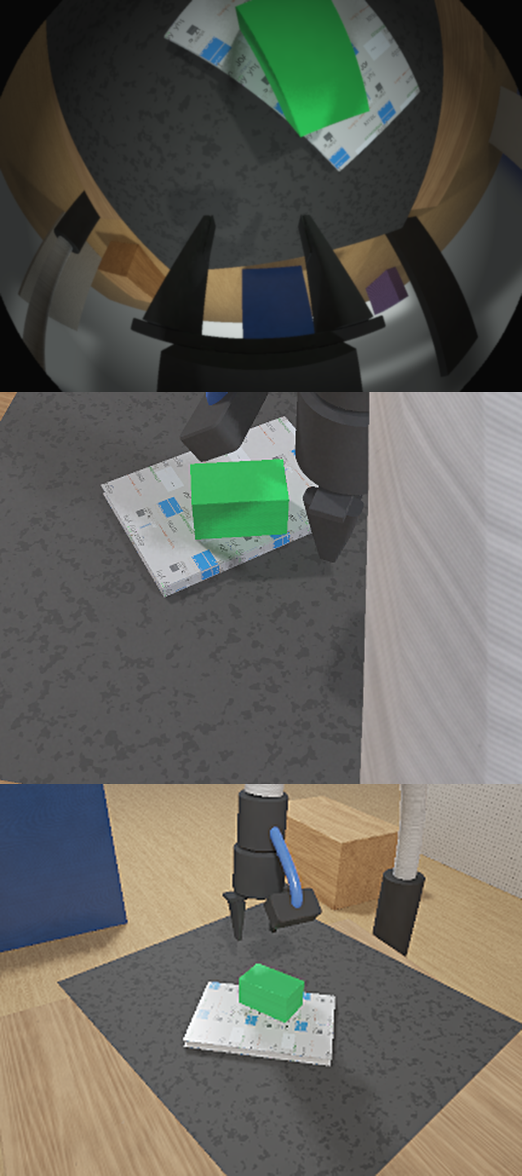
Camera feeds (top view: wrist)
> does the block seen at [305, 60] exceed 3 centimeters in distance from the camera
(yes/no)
Yes
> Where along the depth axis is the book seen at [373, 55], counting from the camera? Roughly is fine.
8 centimeters
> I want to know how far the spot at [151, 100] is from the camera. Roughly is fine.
11 centimeters
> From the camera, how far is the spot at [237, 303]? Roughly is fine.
223 centimeters
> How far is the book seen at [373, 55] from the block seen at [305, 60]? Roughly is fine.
9 centimeters
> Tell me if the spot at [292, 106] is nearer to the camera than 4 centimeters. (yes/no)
No
